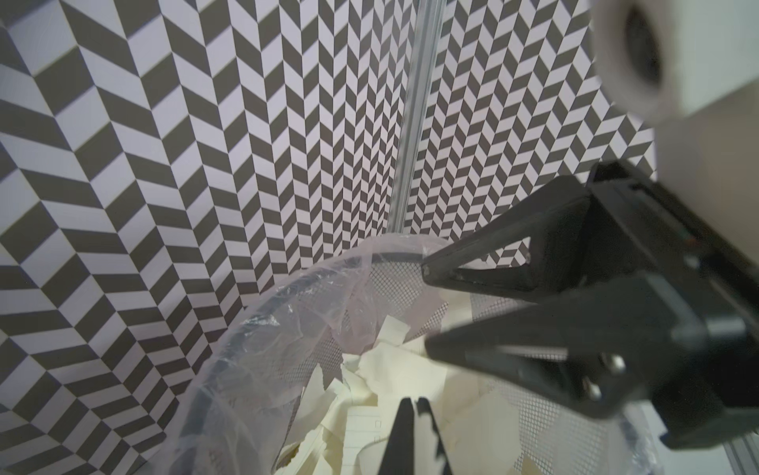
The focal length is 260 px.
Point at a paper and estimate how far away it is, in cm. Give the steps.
Location: (365, 419)
Opposite edges: (344, 439), (373, 442)
Span in the image = √((373 - 344)² + (442 - 439)²) = 29 px
Real span ≈ 2.2 cm
Distance = focal length × real span / span in the image = 260 × 2.2 / 29 = 19.7 cm
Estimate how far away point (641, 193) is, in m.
0.106
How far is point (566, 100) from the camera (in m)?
0.410
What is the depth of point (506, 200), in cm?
51.9
